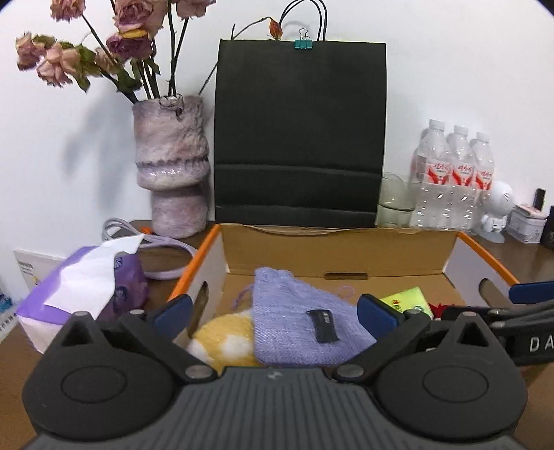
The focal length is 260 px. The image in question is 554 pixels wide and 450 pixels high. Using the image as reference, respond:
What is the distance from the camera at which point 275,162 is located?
0.375 meters

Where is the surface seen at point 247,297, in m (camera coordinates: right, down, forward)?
(-0.032, 0.076, 0.295)

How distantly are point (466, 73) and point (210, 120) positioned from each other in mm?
551

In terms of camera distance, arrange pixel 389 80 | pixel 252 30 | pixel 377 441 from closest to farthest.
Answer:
1. pixel 377 441
2. pixel 252 30
3. pixel 389 80

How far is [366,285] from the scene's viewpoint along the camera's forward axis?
0.315 meters

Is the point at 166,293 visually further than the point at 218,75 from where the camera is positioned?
No

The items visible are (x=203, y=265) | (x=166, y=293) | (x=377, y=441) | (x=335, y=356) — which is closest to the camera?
(x=377, y=441)

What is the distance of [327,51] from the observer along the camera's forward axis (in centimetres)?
30.7

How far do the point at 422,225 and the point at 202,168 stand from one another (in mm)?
436

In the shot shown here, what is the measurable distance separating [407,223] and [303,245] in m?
0.263

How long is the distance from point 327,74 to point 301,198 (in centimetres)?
19.5

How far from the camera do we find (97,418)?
0.034 metres

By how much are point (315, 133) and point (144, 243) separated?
0.339 meters

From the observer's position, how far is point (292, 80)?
32.9 cm

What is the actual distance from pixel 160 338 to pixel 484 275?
13.13 inches

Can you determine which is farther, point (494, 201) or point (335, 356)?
point (494, 201)

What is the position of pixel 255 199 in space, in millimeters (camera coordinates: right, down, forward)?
(-31, -52, 398)

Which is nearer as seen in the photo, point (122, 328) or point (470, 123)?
point (122, 328)

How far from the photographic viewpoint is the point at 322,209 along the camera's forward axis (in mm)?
395

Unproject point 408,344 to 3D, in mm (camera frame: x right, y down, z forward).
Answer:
(43, 36, 70)

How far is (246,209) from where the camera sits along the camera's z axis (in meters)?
0.403

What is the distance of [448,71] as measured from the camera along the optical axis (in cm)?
36.5

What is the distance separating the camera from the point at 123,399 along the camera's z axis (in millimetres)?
42
